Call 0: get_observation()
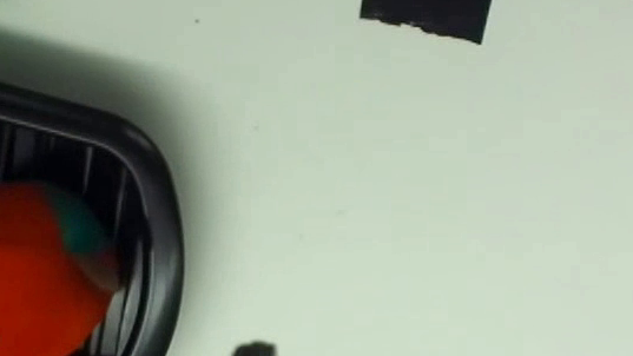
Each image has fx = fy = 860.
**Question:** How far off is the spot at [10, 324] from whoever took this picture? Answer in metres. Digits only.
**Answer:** 0.325

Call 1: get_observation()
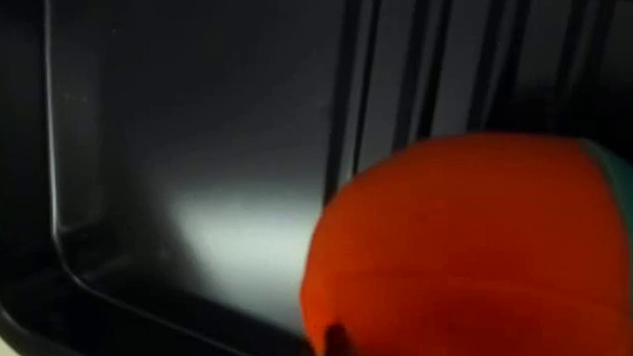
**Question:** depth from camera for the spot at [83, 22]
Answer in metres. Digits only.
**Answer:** 0.259

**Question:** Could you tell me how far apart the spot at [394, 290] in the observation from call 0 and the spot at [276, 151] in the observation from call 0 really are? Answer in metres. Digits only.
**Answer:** 0.080

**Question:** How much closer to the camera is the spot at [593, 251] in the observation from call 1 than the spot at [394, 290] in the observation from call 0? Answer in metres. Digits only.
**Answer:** 0.236

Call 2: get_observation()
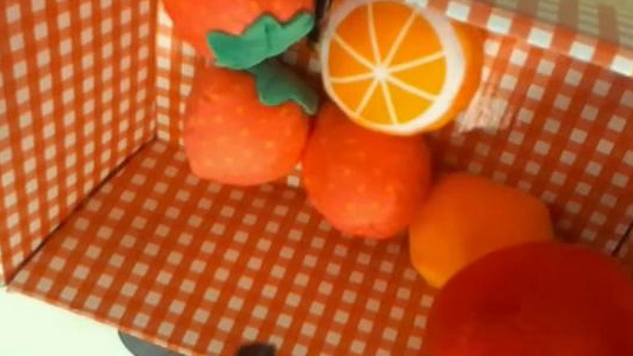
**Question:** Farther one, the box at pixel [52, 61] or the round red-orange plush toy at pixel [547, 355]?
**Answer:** box

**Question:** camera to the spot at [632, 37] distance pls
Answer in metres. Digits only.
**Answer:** 0.224

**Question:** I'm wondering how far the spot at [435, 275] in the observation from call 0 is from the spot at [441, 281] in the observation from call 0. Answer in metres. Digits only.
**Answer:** 0.004

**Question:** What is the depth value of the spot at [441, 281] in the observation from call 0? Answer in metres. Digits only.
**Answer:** 0.374

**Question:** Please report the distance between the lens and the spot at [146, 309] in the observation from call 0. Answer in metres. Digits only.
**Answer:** 0.368

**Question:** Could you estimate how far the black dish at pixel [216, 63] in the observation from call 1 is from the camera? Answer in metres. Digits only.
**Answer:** 0.238

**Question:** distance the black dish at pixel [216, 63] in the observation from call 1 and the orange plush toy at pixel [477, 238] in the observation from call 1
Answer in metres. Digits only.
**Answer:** 0.116

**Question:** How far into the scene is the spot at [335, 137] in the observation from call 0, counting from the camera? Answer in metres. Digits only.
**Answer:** 0.365

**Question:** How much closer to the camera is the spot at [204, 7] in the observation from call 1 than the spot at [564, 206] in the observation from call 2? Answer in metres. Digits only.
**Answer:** 0.115

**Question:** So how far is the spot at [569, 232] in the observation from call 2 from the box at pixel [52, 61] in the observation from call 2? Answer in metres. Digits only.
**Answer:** 0.213

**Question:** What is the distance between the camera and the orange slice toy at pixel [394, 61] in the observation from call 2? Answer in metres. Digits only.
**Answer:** 0.297

